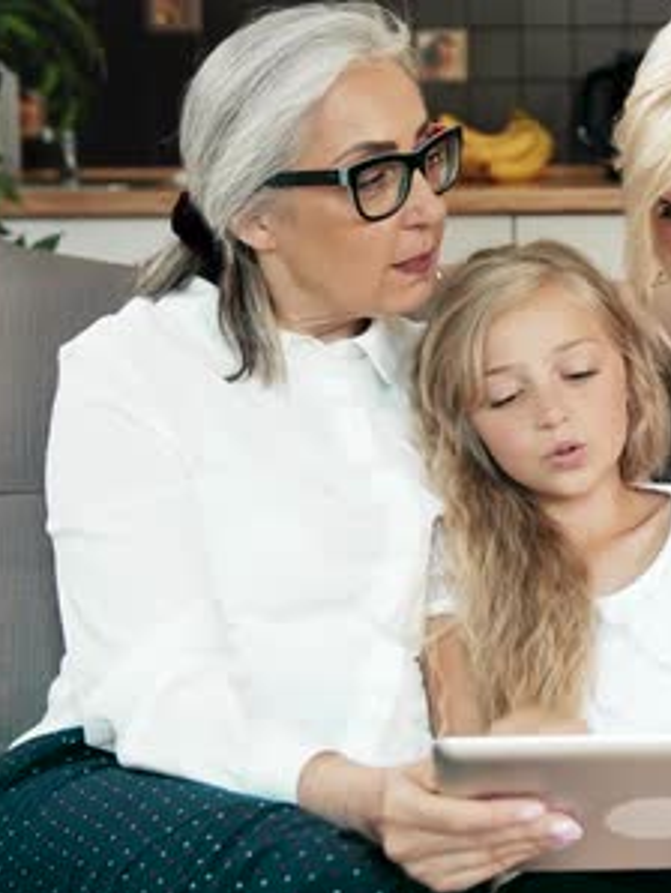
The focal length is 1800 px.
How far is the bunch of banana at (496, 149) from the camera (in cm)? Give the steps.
Edges: (439, 118), (552, 159)
True size ≈ 25.9 cm
Apparent size = √((552 - 439)² + (159 - 118)²) = 120 px
Depth = focal length × true size / apparent size = 1800 × 25.9 / 120 = 388.5 cm
